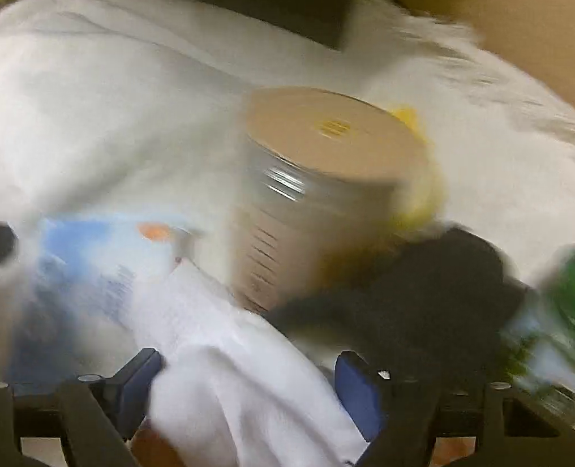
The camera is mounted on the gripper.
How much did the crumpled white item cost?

Can't tell from the photo.

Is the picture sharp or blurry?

The picture is blurry, with most of the objects out of focus.

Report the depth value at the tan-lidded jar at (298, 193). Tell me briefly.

164 millimeters.

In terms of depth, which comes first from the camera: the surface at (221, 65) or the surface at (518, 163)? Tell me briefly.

The surface at (518, 163).

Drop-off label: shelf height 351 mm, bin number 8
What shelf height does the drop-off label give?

The label gives a shelf height of 351 mm.

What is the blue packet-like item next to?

It is next to the crumpled white item held near the gripper.

